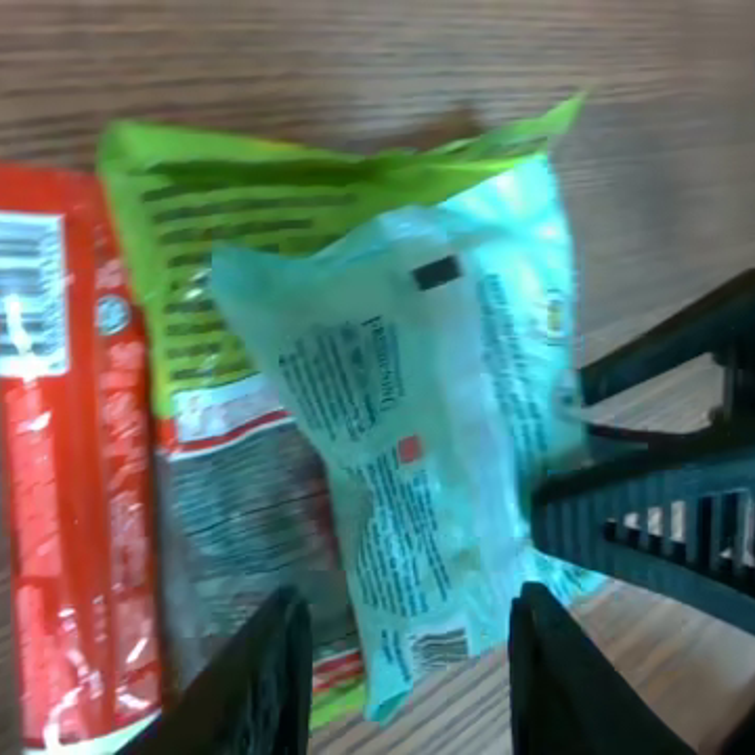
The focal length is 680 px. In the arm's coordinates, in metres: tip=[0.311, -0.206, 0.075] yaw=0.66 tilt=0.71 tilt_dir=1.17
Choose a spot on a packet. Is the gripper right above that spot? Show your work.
Packet: at (70, 353)
Spot straight below the gripper: (209, 488)
Offset right in the image: about -0.028 m
Offset up in the image: about 0.033 m
Image right, in the arm's axes = (cos(yaw), sin(yaw)) = (cos(0.66), sin(0.66)) = (0.790, 0.613)
Image up, in the arm's axes = (-sin(yaw), cos(yaw)) = (-0.613, 0.790)
Move = offset right * image right + offset up * image up = -0.028 * (0.790, 0.613) + 0.033 * (-0.613, 0.790) = (-0.042, 0.009) m
New position = tip + move = (0.311, -0.206) + (-0.042, 0.009) = (0.269, -0.197) m
Length of the move = sqrt((-0.042)^2 + 0.009^2) = 0.043 m
Lined up (within 0.02 m)? 0.043 >= 0.02, so no
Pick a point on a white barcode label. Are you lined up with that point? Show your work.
White barcode label: at (15, 238)
Spot straight below the gripper: (209, 488)
Offset right in the image: about -0.036 m
Offset up in the image: about 0.056 m
Image right, in the arm's axes = (cos(yaw), sin(yaw)) = (cos(0.66), sin(0.66)) = (0.790, 0.613)
Image up, in the arm's axes = (-sin(yaw), cos(yaw)) = (-0.613, 0.790)
Move = offset right * image right + offset up * image up = -0.036 * (0.790, 0.613) + 0.056 * (-0.613, 0.790) = (-0.063, 0.022) m
New position = tip + move = (0.311, -0.206) + (-0.063, 0.022) = (0.248, -0.184) m
Length of the move = sqrt((-0.063)^2 + 0.022^2) = 0.067 m
Lined up (within 0.02 m)? 0.067 >= 0.02, so no
